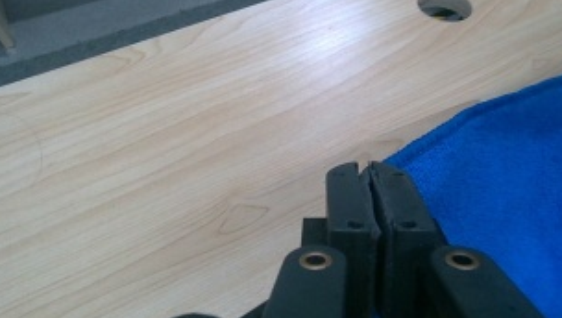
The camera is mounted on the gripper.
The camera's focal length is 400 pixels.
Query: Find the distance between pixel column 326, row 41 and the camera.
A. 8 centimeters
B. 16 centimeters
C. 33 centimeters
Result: C
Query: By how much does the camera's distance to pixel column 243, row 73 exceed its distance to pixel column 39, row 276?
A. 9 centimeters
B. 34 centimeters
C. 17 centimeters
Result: A
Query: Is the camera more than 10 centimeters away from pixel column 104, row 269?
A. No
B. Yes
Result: B
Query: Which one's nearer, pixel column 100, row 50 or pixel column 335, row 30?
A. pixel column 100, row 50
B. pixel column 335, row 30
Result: B
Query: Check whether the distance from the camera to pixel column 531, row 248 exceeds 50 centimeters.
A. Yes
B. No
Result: B
